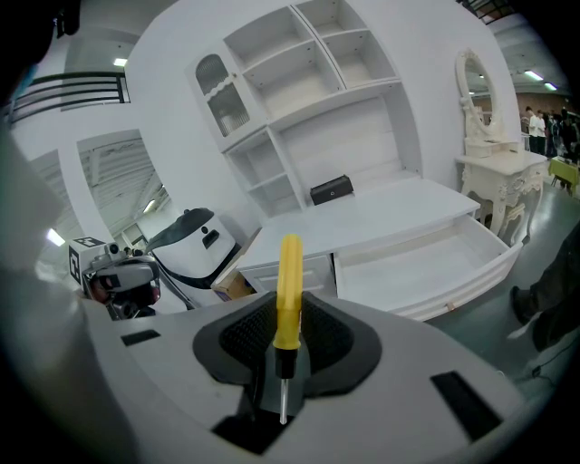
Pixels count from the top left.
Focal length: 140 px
> which one closer to camera, point (324, 228) or point (165, 264)?
point (324, 228)
> Note to self: check how much farther point (166, 203) is from the camera than point (345, 163). Roughly is fine.
131 in
> Need the farther of point (173, 234) and the yellow-handled screwdriver at (288, 293) from the camera.
point (173, 234)
> How far off is point (368, 124) from whoever took this picture? Roughly is fine.
25 in
> Find the distance between point (337, 116) and the camera. Roughly is fine.
26 in
